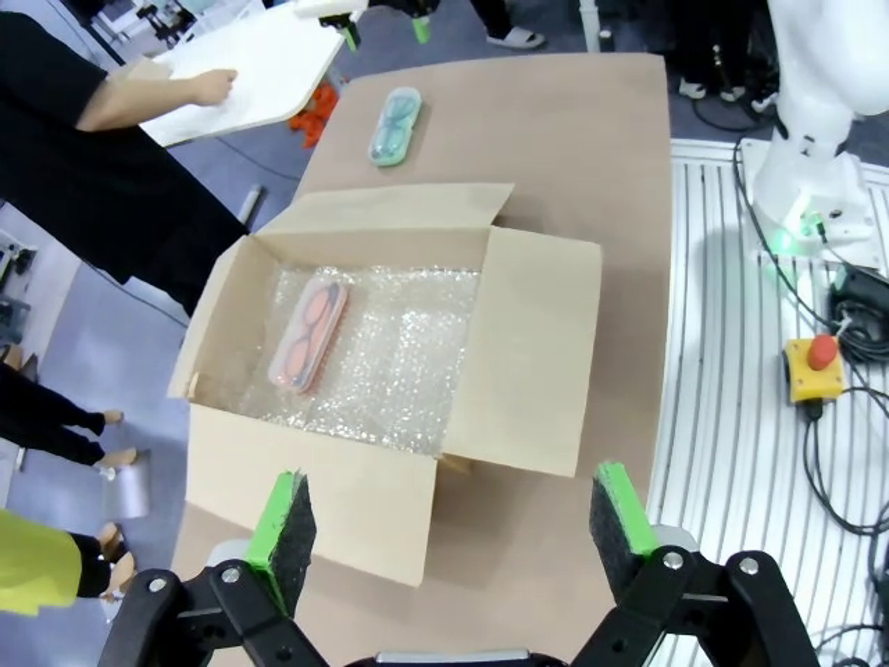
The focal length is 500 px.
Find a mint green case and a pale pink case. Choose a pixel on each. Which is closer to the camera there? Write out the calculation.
Mint green case: at (396, 125), depth ≈ 76.6 cm
Pale pink case: at (309, 335), depth ≈ 64.5 cm
Compare the depths: 64.5 < 76.6
Closer: pale pink case
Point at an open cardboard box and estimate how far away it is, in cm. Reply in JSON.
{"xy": [521, 349], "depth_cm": 47.1}
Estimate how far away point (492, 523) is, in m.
0.511
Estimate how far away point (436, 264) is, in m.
0.633
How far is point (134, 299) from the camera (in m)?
2.392
